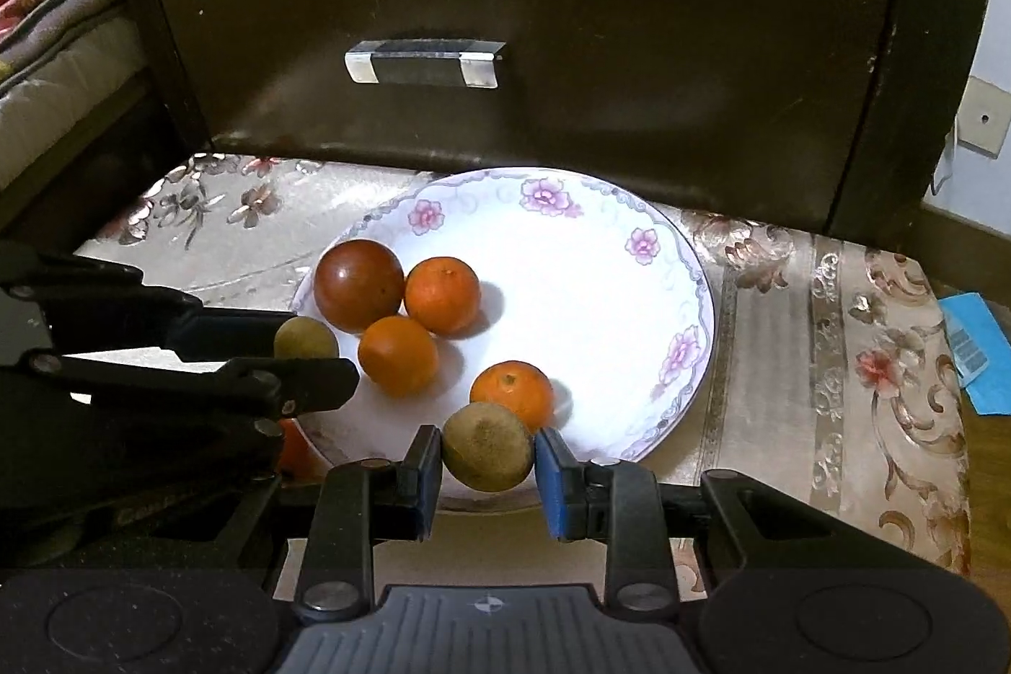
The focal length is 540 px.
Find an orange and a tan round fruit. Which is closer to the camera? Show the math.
Orange: pixel (443, 291), depth ≈ 22.5 cm
Tan round fruit: pixel (487, 448), depth ≈ 13.5 cm
Compare the depths: 13.5 < 22.5
Answer: tan round fruit
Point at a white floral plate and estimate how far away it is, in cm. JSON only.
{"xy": [595, 291], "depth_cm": 24.2}
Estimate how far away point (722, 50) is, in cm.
20.5
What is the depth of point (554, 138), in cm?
27.7
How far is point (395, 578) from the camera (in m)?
0.178
